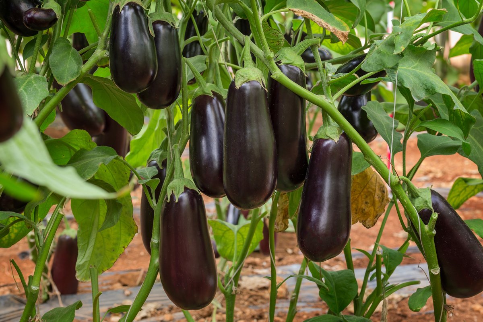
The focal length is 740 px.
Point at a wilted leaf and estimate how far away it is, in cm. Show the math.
Location: (368, 197)
Edge pixels: (366, 227), (369, 167)
Size in pixels = sqrt((369 - 366)^2 + (227 - 167)^2) = 60 px
Actual size: about 10.0 cm
Distance from the camera = focal length * actual size / size in pixels = 740 * 10.0 / 60 = 123.3 cm
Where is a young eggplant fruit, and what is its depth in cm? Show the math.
Location: (248, 147)
Edge pixels: (238, 71), (250, 208)
Size in pixels = sqrt((250 - 238)^2 + (208 - 71)^2) = 138 px
Actual size: about 16.9 cm
Distance from the camera = focal length * actual size / size in pixels = 740 * 16.9 / 138 = 90.6 cm
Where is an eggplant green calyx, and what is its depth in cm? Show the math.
Location: (178, 178)
Edge pixels: (176, 144), (177, 201)
Size in pixels = sqrt((177 - 176)^2 + (201 - 144)^2) = 57 px
Actual size: about 7.8 cm
Distance from the camera = focal length * actual size / size in pixels = 740 * 7.8 / 57 = 101.3 cm
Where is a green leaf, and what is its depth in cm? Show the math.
Location: (94, 220)
Edge pixels: (89, 279), (118, 161)
Size in pixels = sqrt((118 - 89)^2 + (279 - 161)^2) = 122 px
Actual size: about 21.1 cm
Distance from the camera = focal length * actual size / size in pixels = 740 * 21.1 / 122 = 128.0 cm
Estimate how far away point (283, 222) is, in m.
1.277
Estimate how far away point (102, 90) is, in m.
1.163
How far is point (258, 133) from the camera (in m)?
0.904
